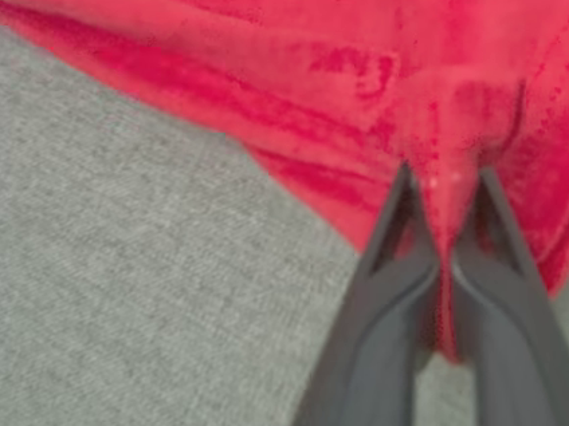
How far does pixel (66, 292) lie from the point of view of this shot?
146 mm.
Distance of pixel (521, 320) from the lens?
70 mm.
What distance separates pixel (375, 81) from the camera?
132 mm.
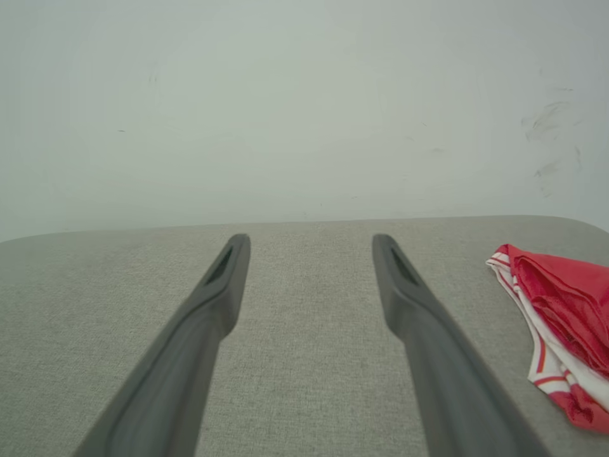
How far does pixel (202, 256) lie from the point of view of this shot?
423 mm.
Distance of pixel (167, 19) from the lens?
567 mm.
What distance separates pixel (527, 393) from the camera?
211 mm.
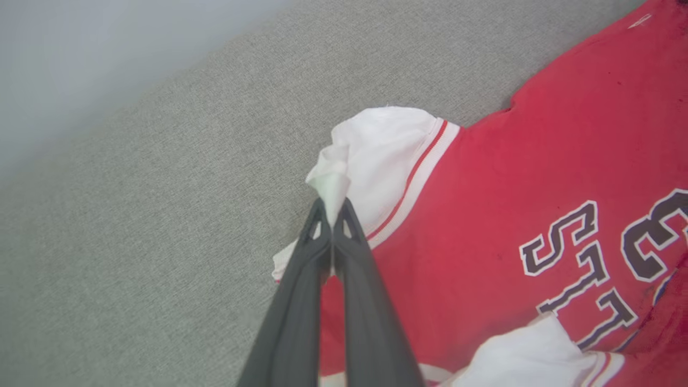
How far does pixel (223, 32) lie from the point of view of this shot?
384 mm.
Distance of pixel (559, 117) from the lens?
212 mm.
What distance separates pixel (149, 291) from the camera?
188 mm.
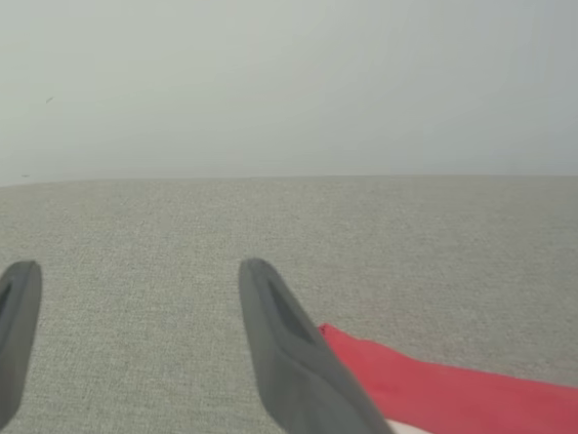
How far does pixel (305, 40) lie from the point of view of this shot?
612 mm.
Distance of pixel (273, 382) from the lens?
85 mm.
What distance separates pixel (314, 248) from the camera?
374 mm.
